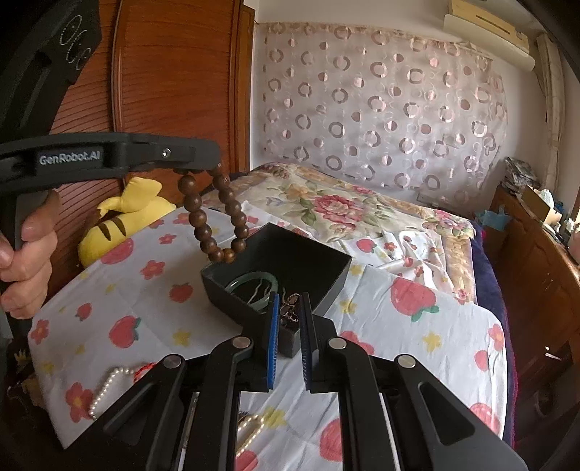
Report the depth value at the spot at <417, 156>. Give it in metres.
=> 1.583 m.
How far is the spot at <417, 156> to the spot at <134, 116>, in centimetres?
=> 198.4 cm.
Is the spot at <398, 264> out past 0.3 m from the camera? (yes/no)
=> Yes.
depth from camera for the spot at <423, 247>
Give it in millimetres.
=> 846 mm.
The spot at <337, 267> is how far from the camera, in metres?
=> 0.267 m.
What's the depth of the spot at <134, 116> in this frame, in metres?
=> 0.607 m.
